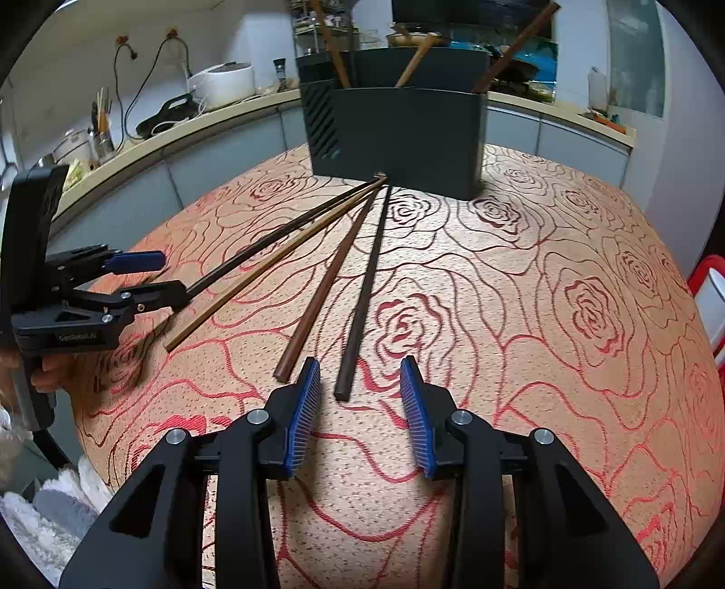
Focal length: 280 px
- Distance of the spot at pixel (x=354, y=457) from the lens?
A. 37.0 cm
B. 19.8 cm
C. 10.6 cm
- C. 10.6 cm
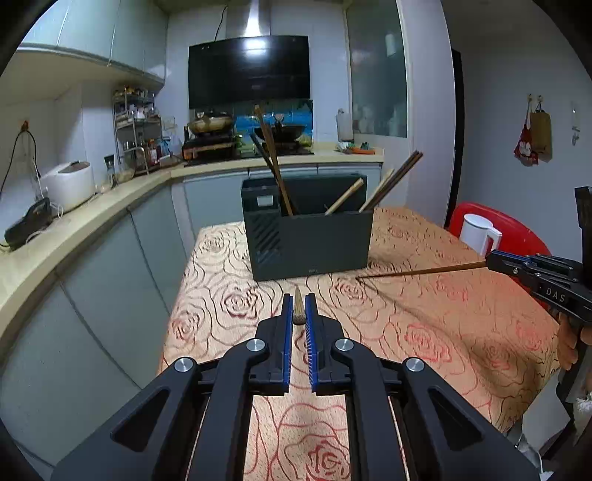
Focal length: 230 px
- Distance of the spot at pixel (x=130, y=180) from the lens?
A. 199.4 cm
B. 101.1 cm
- B. 101.1 cm
